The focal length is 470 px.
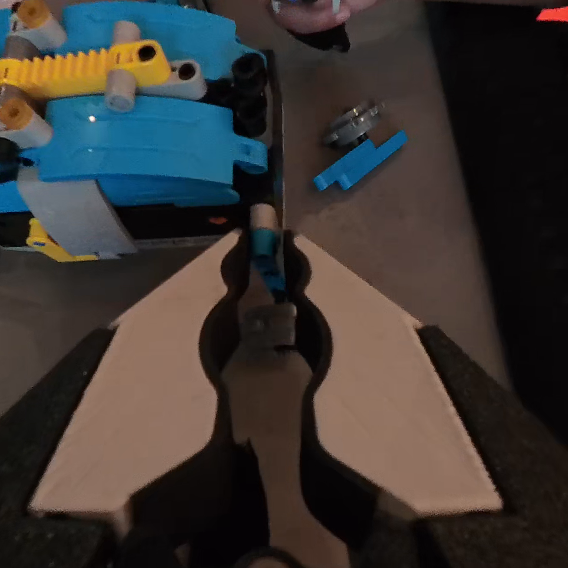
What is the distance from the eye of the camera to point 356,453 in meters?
0.07

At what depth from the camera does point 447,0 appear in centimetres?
41.2

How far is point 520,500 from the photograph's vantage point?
6.5 centimetres

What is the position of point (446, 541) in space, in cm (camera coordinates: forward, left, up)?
(6.1, -2.0, -3.2)

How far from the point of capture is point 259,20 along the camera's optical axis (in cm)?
37.0

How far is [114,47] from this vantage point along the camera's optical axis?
0.12m

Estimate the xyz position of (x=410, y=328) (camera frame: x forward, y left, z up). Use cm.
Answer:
(9.6, -2.5, -0.9)

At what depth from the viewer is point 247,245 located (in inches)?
5.00

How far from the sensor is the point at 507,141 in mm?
297

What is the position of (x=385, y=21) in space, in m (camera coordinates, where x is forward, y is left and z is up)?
(0.409, -0.087, 0.227)

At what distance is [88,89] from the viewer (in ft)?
0.42

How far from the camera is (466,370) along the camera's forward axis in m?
0.09
